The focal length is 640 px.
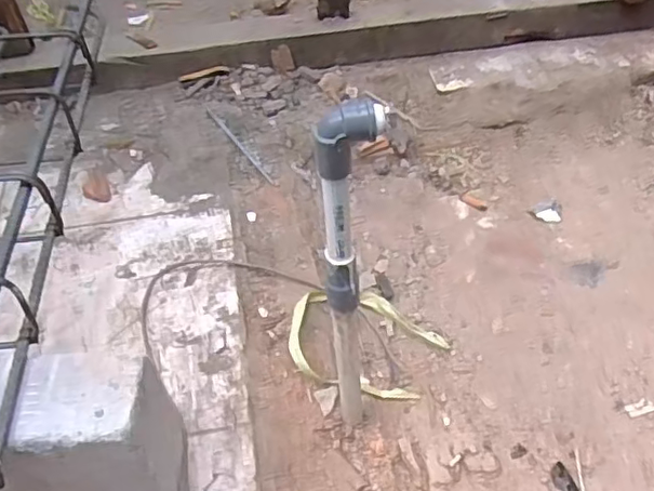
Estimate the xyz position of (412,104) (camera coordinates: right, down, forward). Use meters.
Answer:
(0.165, -0.272, 1.232)

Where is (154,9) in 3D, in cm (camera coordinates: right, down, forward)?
(-40.0, -54.7, 149.9)

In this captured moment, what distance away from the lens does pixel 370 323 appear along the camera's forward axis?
37.00 inches

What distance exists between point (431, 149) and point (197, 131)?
430mm

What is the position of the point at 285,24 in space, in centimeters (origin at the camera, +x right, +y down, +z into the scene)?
(-8.1, -43.8, 127.5)

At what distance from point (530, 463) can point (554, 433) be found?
0.054 m

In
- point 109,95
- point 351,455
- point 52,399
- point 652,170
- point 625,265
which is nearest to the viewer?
point 52,399

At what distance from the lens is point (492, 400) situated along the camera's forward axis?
2.809ft

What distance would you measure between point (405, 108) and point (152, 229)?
1.756 ft

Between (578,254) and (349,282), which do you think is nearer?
(349,282)

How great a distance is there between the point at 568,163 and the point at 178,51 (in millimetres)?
756

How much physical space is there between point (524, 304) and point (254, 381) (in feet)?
1.379

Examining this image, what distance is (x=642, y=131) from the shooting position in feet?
3.931

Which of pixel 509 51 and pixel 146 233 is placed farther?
pixel 509 51

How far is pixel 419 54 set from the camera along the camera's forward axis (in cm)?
129.2

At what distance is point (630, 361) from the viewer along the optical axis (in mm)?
877

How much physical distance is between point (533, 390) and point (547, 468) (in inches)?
4.33

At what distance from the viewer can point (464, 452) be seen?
0.809m

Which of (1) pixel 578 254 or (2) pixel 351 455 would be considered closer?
(2) pixel 351 455

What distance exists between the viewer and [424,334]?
0.914 m

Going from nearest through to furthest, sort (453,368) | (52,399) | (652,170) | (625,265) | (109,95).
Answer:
(52,399)
(453,368)
(625,265)
(652,170)
(109,95)

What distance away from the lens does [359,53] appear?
1281 mm

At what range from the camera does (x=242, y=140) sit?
1.141m
